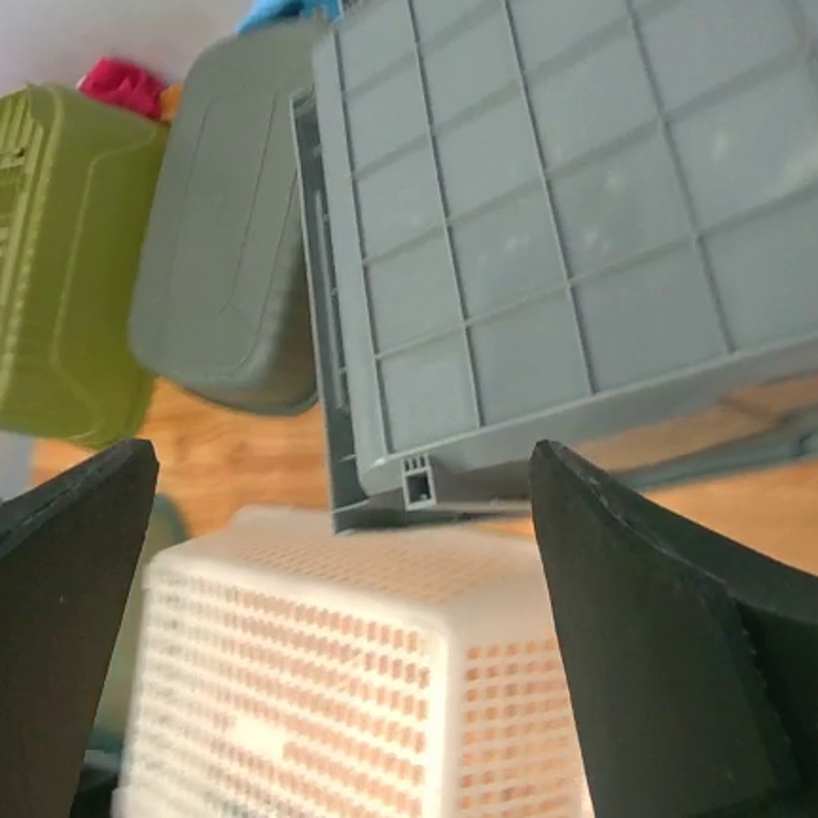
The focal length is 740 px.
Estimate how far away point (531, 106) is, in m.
0.327
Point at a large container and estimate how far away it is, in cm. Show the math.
Position in the image: (21, 353)
Edges: (13, 431), (82, 95)
Size in the image = sqrt((82 - 13)^2 + (431 - 95)^2) = 343 px
Actual size ≈ 33.8 cm
Depth = focal length * actual size / size in the image = 740 * 33.8 / 343 = 72.9 cm
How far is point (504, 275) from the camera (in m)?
0.319
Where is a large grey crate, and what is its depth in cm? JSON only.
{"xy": [652, 173], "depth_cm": 28.4}
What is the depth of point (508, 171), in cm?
32.8
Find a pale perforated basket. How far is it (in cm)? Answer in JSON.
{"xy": [373, 675], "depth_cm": 39.8}
